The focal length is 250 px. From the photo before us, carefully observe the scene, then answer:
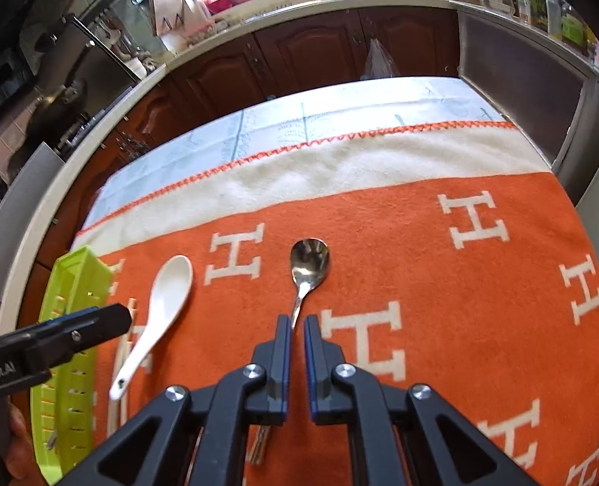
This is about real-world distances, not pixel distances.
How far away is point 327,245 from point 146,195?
254mm

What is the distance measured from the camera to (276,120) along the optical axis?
10.99 inches

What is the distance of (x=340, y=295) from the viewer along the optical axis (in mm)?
141

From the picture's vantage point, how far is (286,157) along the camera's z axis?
222 millimetres

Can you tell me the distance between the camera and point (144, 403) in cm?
13.3

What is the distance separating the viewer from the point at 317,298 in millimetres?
144

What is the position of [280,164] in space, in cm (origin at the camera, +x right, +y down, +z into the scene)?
(-1.7, -7.2, 21.9)

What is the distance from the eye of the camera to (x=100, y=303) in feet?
0.633

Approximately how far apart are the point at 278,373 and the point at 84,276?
0.228 meters

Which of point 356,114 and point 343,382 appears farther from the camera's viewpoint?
point 356,114

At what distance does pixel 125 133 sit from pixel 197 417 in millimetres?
748

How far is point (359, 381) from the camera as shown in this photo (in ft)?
0.236

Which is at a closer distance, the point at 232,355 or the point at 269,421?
the point at 269,421

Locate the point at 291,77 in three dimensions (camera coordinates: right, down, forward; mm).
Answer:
(-26, -620, 779)

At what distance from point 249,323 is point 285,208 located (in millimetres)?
89

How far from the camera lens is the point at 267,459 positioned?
98mm

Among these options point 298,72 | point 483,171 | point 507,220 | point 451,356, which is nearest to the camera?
point 451,356

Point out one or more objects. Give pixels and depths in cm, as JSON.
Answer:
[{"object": "small metal spoon", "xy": [308, 262], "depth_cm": 15.2}]
